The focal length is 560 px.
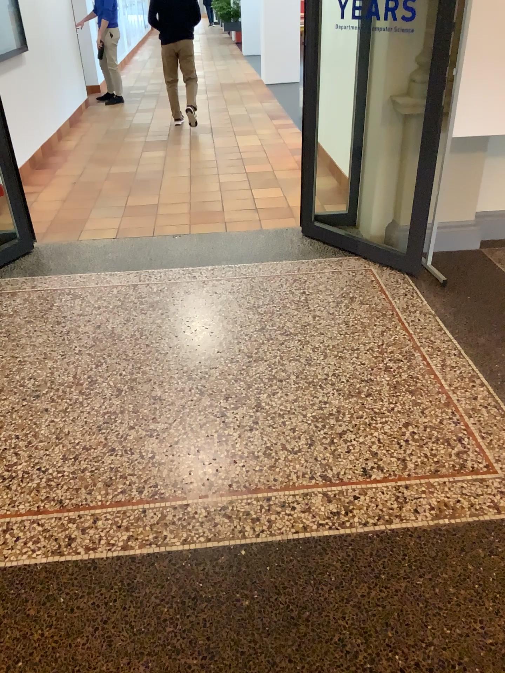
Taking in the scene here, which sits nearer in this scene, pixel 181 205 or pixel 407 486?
pixel 407 486

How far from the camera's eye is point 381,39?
2979mm

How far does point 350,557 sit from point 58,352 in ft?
5.42

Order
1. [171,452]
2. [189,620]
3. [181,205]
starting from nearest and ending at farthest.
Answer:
1. [189,620]
2. [171,452]
3. [181,205]

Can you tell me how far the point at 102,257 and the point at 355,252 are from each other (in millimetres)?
1590

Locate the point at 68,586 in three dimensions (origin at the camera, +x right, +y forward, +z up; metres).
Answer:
(-0.52, 1.58, -0.73)

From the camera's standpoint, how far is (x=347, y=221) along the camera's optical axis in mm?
3680

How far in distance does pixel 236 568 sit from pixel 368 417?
0.82 metres

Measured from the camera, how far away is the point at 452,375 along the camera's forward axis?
7.80ft

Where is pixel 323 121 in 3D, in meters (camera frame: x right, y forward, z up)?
(0.58, 4.50, 1.68)

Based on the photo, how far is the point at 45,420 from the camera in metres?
2.20

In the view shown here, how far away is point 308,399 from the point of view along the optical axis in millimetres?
2277

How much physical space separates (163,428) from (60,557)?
0.61 meters

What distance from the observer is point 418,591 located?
5.03 feet

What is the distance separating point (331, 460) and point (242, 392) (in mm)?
519

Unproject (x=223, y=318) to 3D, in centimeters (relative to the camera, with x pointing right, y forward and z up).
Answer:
(-14, 286, 6)

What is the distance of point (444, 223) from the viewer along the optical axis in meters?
3.44

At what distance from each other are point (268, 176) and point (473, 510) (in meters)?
3.71

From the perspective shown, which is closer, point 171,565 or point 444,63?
point 171,565

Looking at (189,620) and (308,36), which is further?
(308,36)

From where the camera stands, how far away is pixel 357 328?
8.98ft

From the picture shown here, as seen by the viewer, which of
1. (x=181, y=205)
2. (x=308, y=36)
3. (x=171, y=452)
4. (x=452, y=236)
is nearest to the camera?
(x=171, y=452)

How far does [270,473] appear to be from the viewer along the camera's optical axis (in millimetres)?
1938
